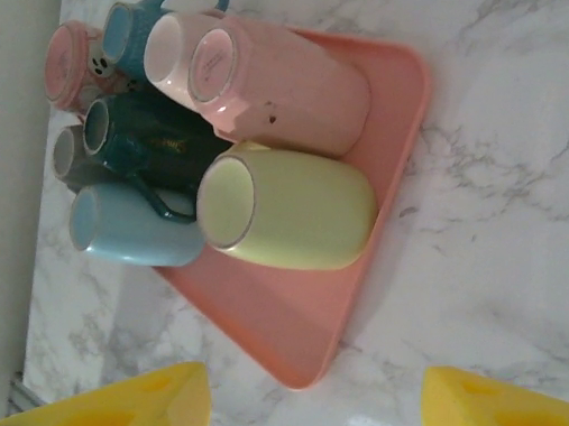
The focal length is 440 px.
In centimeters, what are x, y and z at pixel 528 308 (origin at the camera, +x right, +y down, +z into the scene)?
(13.8, 5.4, 24.1)

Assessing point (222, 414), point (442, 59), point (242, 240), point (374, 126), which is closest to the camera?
point (242, 240)

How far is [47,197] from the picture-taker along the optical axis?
0.750 metres

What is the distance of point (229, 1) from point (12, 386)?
0.736m

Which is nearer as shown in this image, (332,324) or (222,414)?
(332,324)

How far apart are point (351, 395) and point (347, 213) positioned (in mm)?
134

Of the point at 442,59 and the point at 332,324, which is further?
the point at 332,324

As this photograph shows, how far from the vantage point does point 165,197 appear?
0.416 meters

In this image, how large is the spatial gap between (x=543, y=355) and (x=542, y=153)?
0.374 ft

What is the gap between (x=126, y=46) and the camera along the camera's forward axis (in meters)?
0.371

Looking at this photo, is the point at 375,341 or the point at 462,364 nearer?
the point at 462,364

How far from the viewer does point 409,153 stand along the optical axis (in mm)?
292

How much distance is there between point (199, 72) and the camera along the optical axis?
0.283 metres

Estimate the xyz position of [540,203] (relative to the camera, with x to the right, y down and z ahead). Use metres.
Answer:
(0.145, -0.005, 0.241)

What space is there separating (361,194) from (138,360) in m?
0.356

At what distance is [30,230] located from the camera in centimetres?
80.0

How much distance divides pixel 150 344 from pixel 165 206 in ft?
0.621

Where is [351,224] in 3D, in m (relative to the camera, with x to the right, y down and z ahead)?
(0.046, 0.008, 0.297)

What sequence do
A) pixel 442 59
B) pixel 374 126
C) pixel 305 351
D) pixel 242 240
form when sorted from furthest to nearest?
pixel 305 351, pixel 374 126, pixel 442 59, pixel 242 240

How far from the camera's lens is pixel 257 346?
379 millimetres

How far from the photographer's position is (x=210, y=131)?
40.9 cm

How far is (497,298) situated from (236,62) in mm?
206

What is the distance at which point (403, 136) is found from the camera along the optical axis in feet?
0.986
